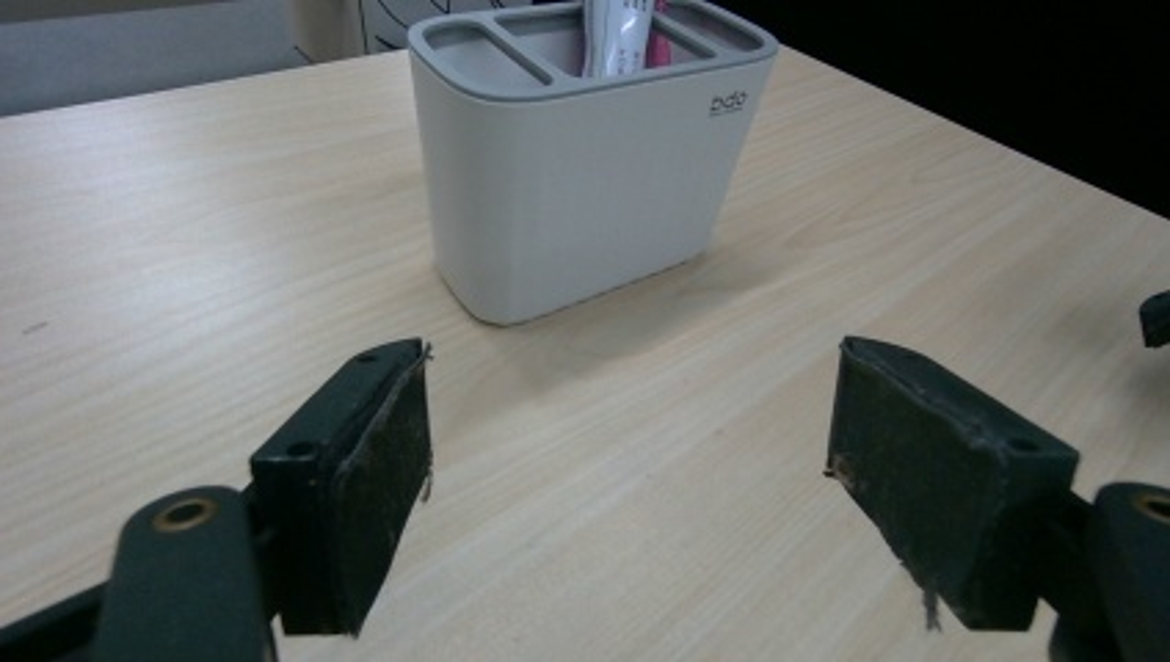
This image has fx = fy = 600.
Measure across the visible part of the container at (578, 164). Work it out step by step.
True size: about 14.1 cm
Opposite edges: (425, 176), (742, 136)
Size in pixels = sqrt((742 - 425)^2 + (176 - 136)^2) = 320 px
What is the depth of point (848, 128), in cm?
47.5
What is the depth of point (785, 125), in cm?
46.4
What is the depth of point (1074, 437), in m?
0.271
